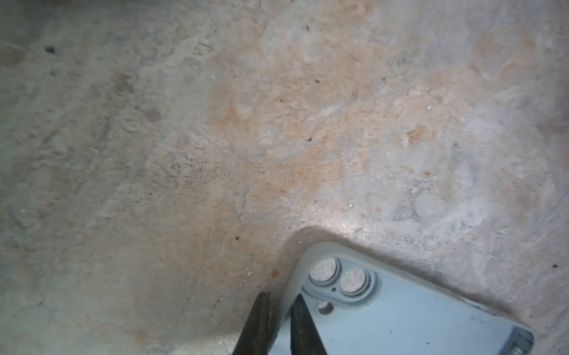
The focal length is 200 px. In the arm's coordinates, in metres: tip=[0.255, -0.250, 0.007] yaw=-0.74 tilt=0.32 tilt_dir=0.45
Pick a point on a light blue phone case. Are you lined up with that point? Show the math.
Light blue phone case: pixel (400, 314)
Spot straight below the gripper: (272, 299)
Error right in the picture ≈ 0.068 m
Error up in the picture ≈ -0.012 m
Picture right, in the arm's axes = (cos(yaw), sin(yaw)) = (cos(-0.74), sin(-0.74)) = (0.738, -0.674)
Picture up, in the arm's axes = (-sin(yaw), cos(yaw)) = (0.674, 0.738)
Move = error right × picture right + error up × picture up = 0.068 × (0.738, -0.674) + (-0.012) × (0.674, 0.738) = (0.042, -0.055) m
Goal = tip + move = (0.255, -0.250) + (0.042, -0.055) = (0.297, -0.305) m
Distance to move = √(0.042² + (-0.055)²) = 0.069 m
Lined up (within 0.02 m)? 0.069 ≥ 0.02, so no
